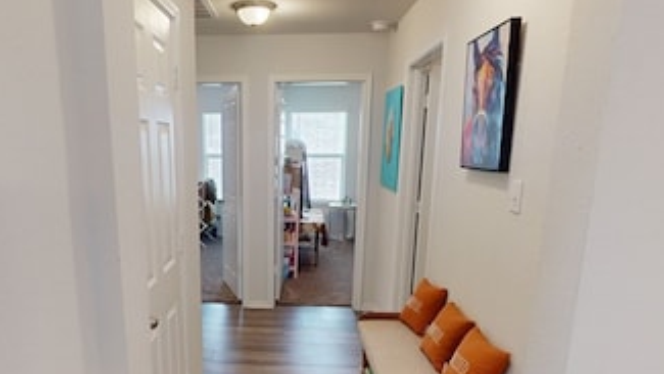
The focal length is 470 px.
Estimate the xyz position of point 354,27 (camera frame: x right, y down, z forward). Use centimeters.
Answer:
(12, -121, 398)

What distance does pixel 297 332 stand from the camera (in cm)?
368

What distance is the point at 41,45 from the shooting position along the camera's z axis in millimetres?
873

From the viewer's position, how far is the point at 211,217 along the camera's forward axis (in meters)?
6.98

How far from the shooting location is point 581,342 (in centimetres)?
120

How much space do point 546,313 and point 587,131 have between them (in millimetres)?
466

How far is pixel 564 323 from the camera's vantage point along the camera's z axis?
123cm

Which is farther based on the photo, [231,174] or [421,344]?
[231,174]

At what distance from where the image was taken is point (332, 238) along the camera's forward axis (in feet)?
24.9

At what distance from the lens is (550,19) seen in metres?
1.61

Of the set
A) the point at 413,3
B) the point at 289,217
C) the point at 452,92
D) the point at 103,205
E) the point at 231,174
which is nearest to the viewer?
the point at 103,205

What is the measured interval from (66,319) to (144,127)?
30.3 inches

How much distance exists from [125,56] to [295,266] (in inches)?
172

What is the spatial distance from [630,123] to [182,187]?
5.28 ft

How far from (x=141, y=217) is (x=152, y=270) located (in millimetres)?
456

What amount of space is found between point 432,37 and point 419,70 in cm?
48

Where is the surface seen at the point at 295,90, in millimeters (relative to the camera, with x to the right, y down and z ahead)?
(-670, -1448, 7630)

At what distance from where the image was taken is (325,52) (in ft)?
13.7

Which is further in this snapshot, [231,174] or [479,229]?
[231,174]

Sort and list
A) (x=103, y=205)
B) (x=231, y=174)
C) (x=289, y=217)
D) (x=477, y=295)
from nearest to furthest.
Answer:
(x=103, y=205) → (x=477, y=295) → (x=231, y=174) → (x=289, y=217)

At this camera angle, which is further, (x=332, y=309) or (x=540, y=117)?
(x=332, y=309)

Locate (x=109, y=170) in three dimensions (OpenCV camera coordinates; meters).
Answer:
(-0.51, -0.04, 1.00)

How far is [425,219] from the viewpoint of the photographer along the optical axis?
3.25m
